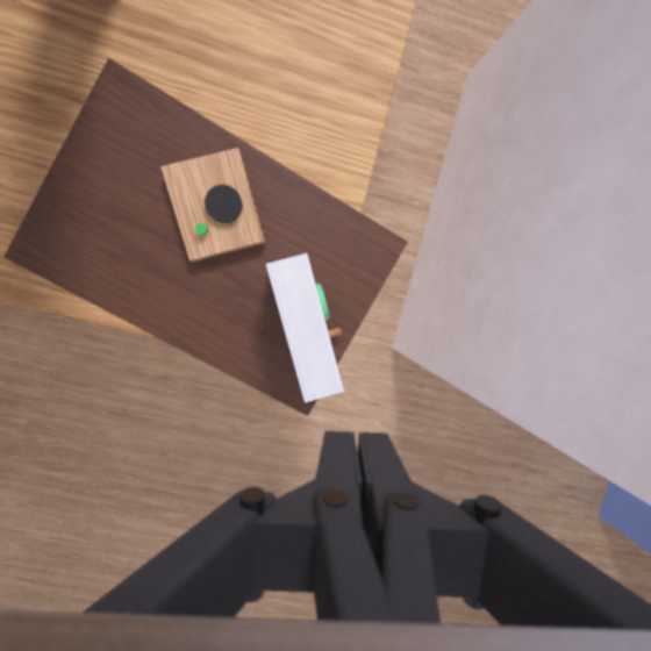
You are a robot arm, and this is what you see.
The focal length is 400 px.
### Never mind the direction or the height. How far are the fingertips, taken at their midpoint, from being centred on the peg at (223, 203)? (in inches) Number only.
6.6

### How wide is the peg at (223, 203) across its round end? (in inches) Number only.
1.7

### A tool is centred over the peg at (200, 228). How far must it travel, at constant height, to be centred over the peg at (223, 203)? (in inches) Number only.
1.6

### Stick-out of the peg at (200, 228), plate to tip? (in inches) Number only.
0.4

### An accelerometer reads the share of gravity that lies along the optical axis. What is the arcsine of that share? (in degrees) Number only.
82

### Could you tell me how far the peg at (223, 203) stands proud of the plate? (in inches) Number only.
0.4

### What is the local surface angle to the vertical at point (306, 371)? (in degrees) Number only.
90

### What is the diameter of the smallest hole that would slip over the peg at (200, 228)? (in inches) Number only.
0.5

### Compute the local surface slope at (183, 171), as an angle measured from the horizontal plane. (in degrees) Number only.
0

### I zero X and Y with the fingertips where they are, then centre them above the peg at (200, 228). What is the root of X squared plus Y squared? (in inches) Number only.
6.3

